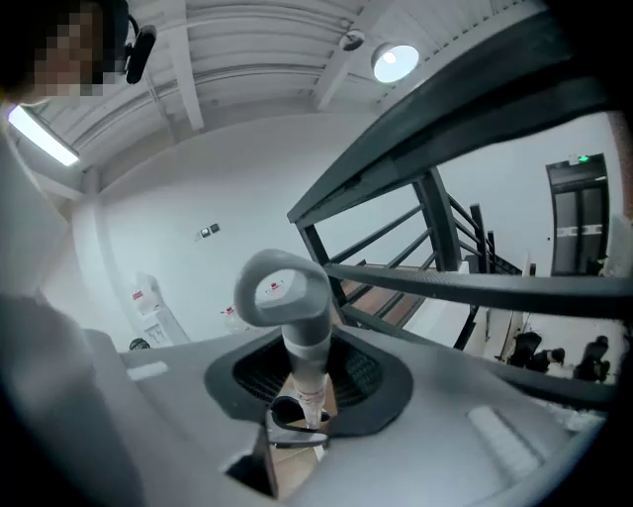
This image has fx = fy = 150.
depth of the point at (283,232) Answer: The depth is 1.803 m.
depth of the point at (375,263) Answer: The depth is 2.285 m.
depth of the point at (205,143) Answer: The depth is 1.383 m.
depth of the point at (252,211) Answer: The depth is 1.663 m.
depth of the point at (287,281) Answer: The depth is 1.766 m.
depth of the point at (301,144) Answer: The depth is 1.860 m.
